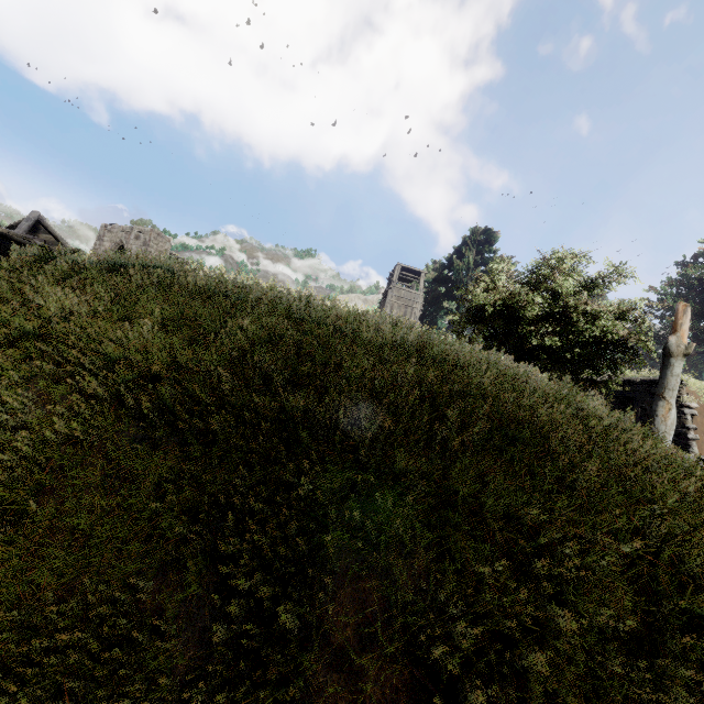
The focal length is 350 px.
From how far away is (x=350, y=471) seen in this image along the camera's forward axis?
1.81m

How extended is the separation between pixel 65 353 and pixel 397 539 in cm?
246

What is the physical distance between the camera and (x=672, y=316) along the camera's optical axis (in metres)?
23.6

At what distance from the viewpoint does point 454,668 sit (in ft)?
4.38

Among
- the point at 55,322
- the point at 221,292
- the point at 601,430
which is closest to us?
the point at 601,430

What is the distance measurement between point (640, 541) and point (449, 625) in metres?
0.93

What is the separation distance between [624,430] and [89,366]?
3599 millimetres

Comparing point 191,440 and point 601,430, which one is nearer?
point 191,440

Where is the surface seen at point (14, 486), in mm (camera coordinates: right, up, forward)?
(-1744, -697, 1821)

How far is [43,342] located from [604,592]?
369 centimetres

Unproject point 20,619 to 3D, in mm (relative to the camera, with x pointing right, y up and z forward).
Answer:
(-1339, -1081, 1421)

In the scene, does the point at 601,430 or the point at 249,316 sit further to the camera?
the point at 249,316

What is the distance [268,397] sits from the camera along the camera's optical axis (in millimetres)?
2082

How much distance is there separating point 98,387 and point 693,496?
343 cm

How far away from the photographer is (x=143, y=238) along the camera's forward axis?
28.4 m

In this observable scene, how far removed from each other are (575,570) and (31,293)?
3811 mm

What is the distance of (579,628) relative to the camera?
1.39 m

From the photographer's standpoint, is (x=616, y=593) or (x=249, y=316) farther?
(x=249, y=316)

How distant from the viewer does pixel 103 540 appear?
5.55 ft

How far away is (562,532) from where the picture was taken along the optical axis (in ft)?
5.00

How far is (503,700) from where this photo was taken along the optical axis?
4.05 ft

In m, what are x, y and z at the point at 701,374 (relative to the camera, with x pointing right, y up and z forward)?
(29.49, -1.90, 29.72)

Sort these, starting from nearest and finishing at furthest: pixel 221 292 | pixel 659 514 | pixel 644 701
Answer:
pixel 644 701, pixel 659 514, pixel 221 292
